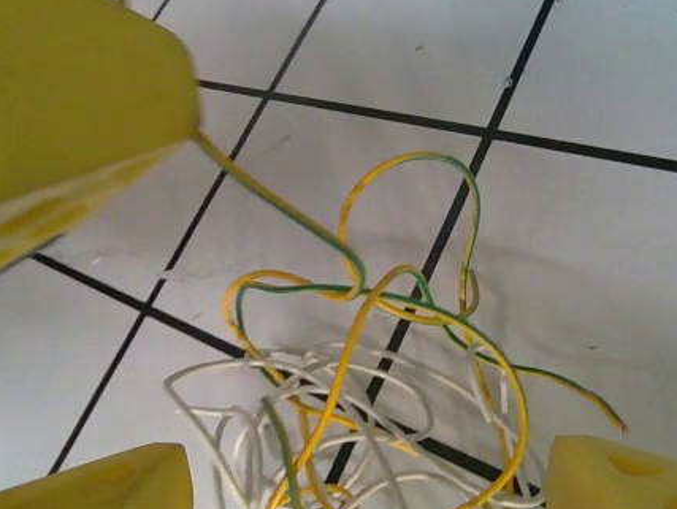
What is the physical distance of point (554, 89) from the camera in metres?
0.205

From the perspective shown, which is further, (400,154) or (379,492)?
(400,154)

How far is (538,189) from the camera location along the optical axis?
0.192 meters

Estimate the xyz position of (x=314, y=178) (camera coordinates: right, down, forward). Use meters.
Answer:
(-0.009, -0.028, 0.232)

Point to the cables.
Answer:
(384, 395)

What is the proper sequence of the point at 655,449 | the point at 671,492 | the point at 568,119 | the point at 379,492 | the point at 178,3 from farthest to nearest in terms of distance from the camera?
the point at 178,3 → the point at 568,119 → the point at 379,492 → the point at 655,449 → the point at 671,492

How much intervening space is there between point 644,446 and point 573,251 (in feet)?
0.183

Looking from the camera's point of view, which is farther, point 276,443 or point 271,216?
point 271,216

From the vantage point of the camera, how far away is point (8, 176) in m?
0.066

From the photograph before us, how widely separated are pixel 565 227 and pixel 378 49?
109 millimetres

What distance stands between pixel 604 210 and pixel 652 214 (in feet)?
0.042

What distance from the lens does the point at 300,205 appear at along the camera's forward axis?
0.751ft

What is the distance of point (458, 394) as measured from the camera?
17.6 cm

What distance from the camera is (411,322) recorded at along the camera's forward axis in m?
0.191

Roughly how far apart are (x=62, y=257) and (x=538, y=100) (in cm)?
20.4

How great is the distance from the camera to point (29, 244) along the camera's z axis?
0.092m

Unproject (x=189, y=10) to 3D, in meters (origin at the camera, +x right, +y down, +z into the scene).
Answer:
(-0.075, -0.122, 0.312)

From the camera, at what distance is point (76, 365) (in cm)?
24.1
